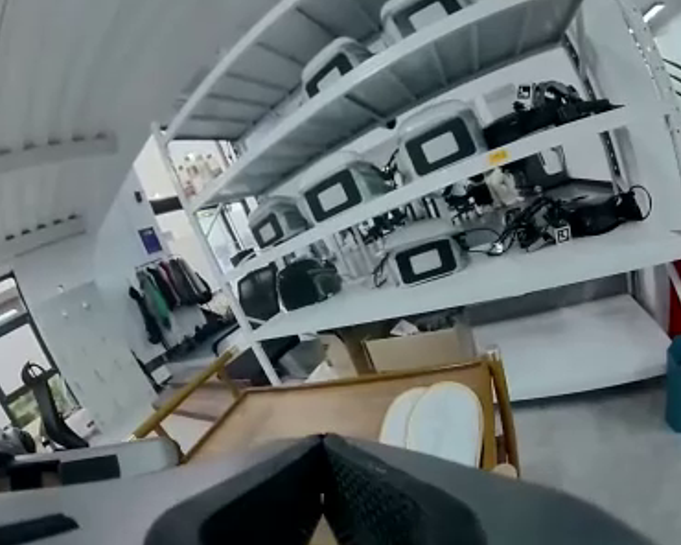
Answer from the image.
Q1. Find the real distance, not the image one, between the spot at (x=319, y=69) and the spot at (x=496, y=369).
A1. 1.19 meters

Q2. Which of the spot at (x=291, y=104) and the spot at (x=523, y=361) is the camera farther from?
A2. the spot at (x=291, y=104)

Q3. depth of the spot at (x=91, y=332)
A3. 2.69 meters

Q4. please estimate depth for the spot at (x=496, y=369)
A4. 0.41 meters

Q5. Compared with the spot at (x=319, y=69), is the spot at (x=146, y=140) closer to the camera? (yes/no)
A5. no

